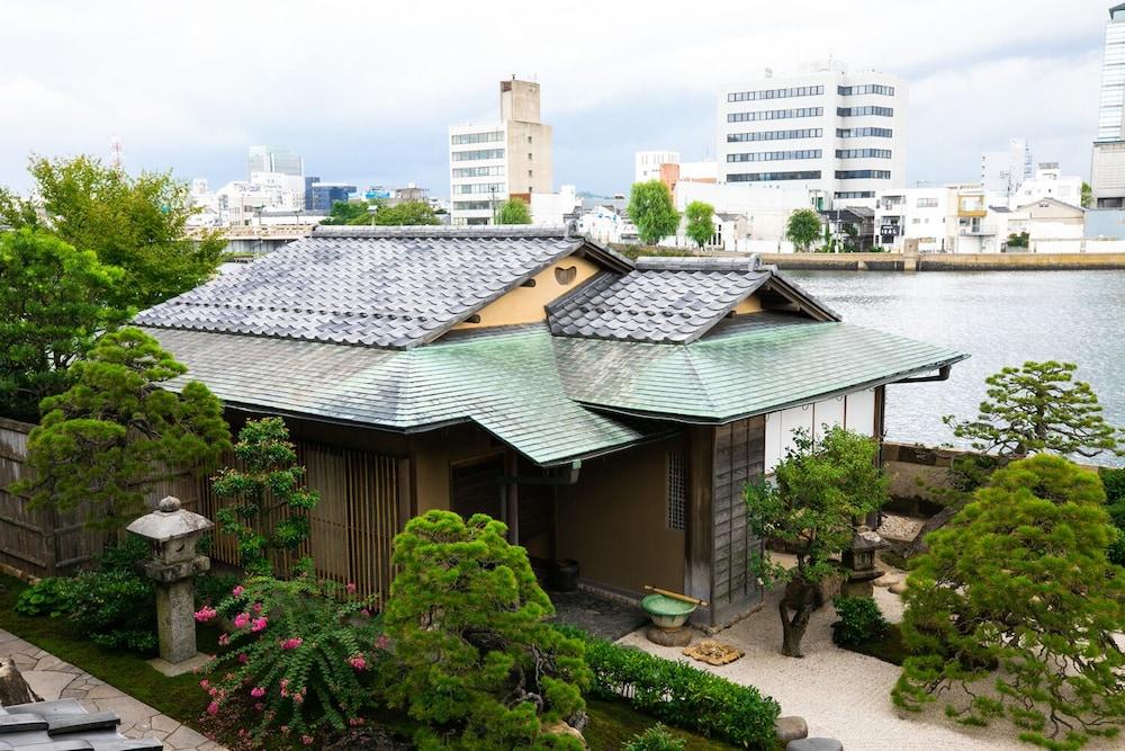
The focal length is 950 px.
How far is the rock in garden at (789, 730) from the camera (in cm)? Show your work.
Edge pixels: (774, 730), (808, 730)
Physical size ≈ 35.8 cm
Size in the image = 808 - 774 = 34 px
Depth = focal length * physical size / size in the image = 950 * 35.8 / 34 = 1000.3 cm
